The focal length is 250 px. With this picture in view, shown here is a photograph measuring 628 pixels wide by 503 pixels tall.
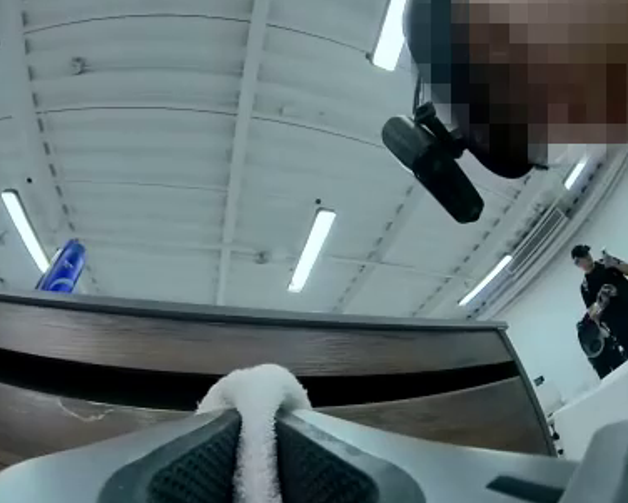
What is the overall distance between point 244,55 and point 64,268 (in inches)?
83.18

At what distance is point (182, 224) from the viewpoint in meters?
2.572

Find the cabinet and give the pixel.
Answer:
[54,383]

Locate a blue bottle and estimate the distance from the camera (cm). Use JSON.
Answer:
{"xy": [60, 269], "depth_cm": 27.2}

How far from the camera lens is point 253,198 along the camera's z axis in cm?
257.7

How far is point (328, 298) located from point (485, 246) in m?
2.640

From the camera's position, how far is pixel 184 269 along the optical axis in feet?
9.840

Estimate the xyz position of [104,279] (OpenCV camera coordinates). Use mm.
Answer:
(-2897, 319, 2753)

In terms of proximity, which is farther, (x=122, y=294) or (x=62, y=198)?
(x=122, y=294)

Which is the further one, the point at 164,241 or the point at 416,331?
the point at 164,241

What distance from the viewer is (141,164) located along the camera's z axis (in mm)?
2009

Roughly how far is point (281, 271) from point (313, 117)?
6.372ft

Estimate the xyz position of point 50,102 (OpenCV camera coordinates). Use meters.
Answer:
(-2.140, -1.440, 1.335)

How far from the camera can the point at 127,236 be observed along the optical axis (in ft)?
8.052

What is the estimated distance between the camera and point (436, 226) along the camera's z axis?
3.442m

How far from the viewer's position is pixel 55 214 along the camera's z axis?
1.890 meters

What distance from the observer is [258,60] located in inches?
65.96

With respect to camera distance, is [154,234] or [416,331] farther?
[154,234]

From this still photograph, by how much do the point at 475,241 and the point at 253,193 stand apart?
340.9cm
